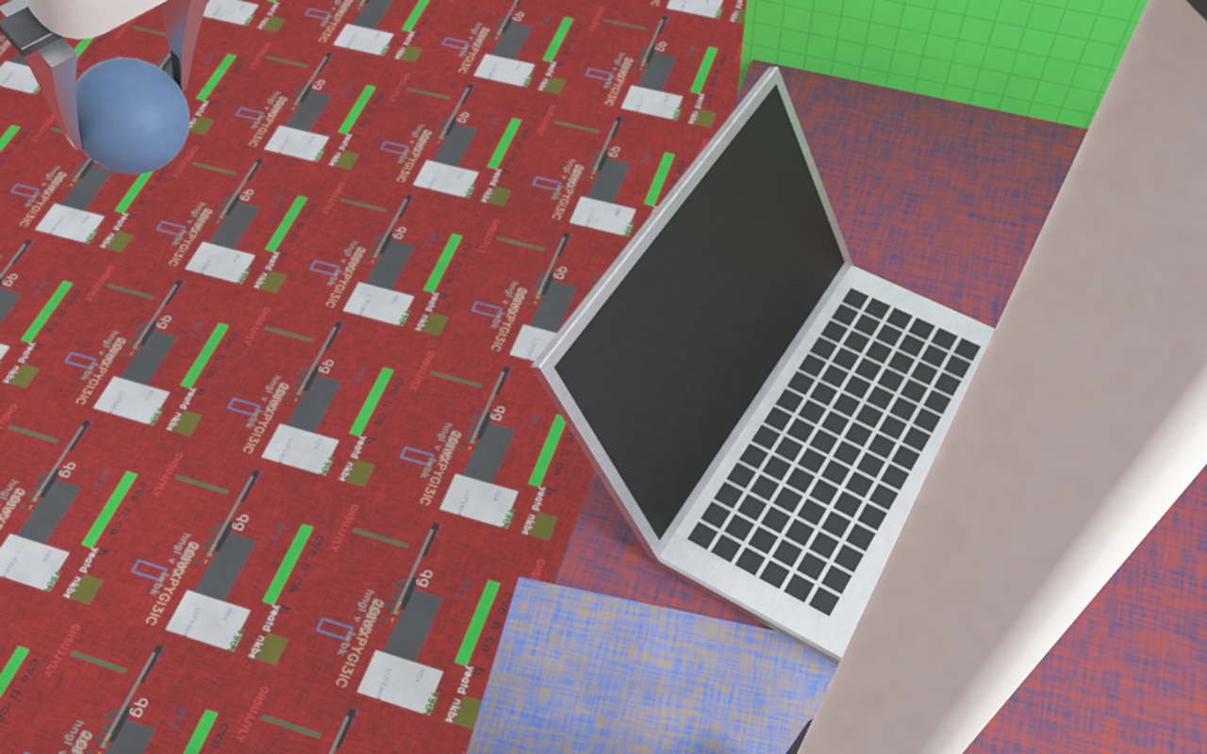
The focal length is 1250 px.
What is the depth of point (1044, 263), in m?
0.271
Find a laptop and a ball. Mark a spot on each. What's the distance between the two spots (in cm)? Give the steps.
Laptop: at (761, 385), depth ≈ 93.8 cm
Ball: at (130, 115), depth ≈ 59.4 cm
Difference in the image plane ≈ 36.8 cm
Depth difference = 93.8 - 59.4 = 34.4 cm
Total distance = √(difference in the image plane² + depth difference²) = √(36.8² + 34.4²) = 50.4 cm
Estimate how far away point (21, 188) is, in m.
2.175
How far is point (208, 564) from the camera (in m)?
1.764
